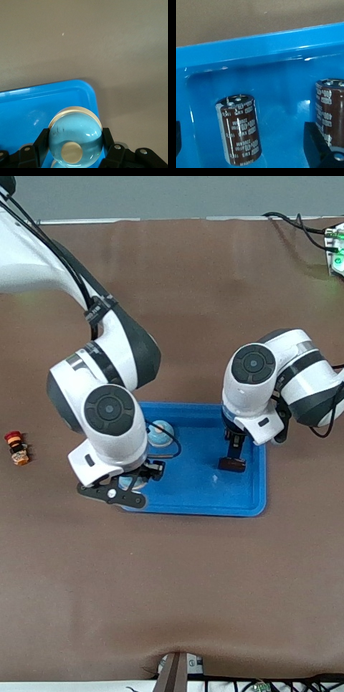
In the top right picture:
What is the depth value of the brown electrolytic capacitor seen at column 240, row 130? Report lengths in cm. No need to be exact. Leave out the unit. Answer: 15
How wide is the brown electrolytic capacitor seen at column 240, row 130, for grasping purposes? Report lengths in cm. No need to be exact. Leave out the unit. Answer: 3
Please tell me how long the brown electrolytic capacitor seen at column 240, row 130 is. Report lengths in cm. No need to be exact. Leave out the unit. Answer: 5
